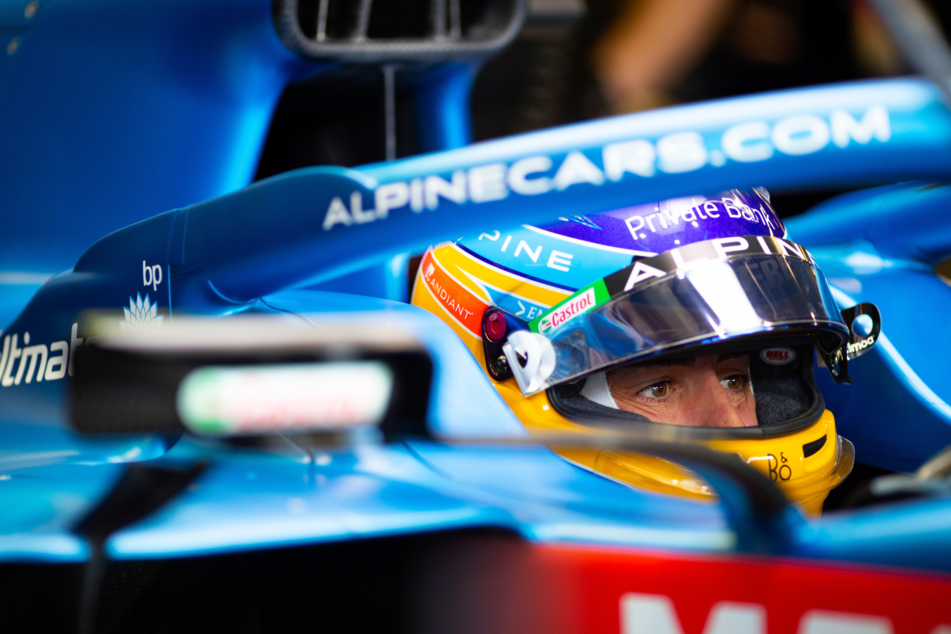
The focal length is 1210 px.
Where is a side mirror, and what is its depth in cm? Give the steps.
Position in the image: (250, 379)
Opposite edges: (73, 379), (430, 379)
Span in the image = 430 − 73 = 357 px
True span ≈ 18.9 cm
Distance from the camera = focal length × true span / span in the image = 1210 × 18.9 / 357 = 64.1 cm
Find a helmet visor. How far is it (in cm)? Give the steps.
Position in the image: (687, 304)
Opposite edges: (544, 336), (821, 276)
Span in the image = √((821 − 544)² + (336 − 276)²) = 283 px
True span ≈ 19.2 cm
Distance from the camera = focal length × true span / span in the image = 1210 × 19.2 / 283 = 82.1 cm
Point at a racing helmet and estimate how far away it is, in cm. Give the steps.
Position in the image: (658, 317)
Opposite edges: (418, 271), (848, 377)
Span in the image = √((848 − 418)² + (377 − 271)²) = 443 px
True span ≈ 31.4 cm
Distance from the camera = focal length × true span / span in the image = 1210 × 31.4 / 443 = 85.8 cm
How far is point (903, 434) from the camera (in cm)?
102.6
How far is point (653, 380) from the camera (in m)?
0.873
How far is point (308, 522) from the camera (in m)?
0.635
